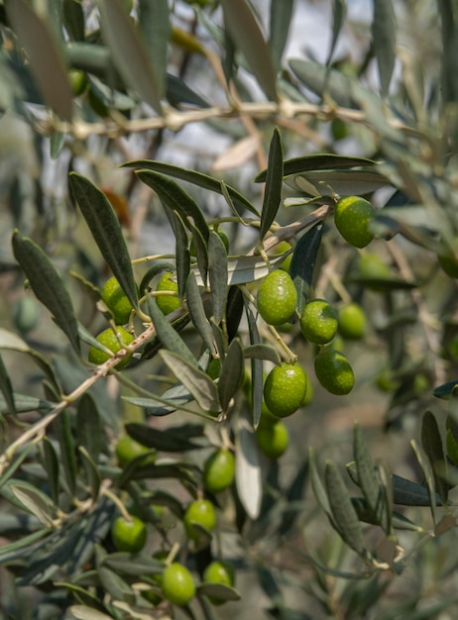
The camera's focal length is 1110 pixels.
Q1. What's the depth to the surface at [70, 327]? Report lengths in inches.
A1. roughly 15.9 inches

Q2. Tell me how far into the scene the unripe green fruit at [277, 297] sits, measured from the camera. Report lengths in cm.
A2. roughly 39.5 centimetres

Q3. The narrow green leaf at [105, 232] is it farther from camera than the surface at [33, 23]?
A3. yes

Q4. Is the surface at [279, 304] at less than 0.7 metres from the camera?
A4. yes

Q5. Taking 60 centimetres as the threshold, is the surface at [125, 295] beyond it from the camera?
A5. no

